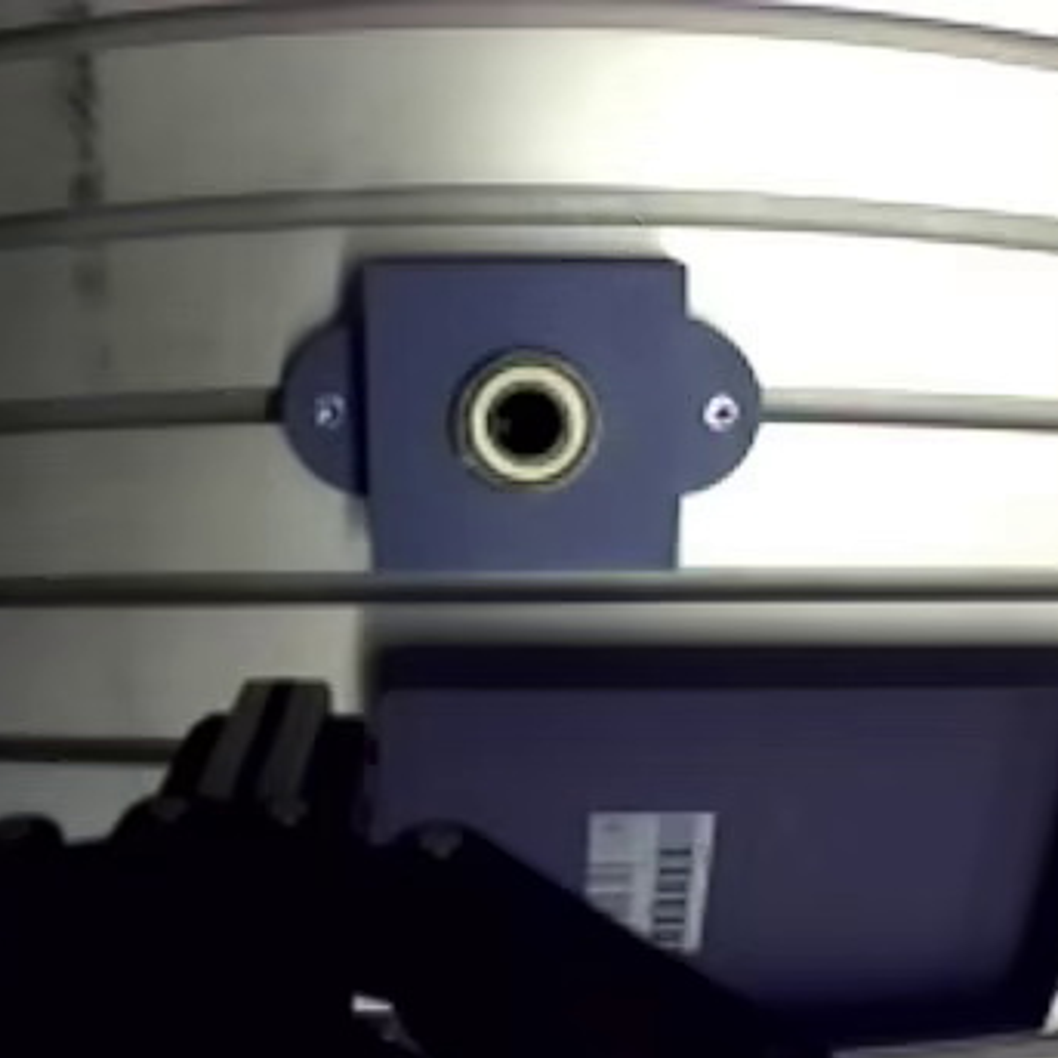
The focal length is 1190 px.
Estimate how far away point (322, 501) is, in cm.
30.6
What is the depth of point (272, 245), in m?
0.282
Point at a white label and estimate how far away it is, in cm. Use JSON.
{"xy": [658, 871], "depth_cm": 34.1}
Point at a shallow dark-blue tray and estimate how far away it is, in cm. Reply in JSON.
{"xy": [868, 772], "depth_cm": 33.1}
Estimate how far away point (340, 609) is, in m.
0.316
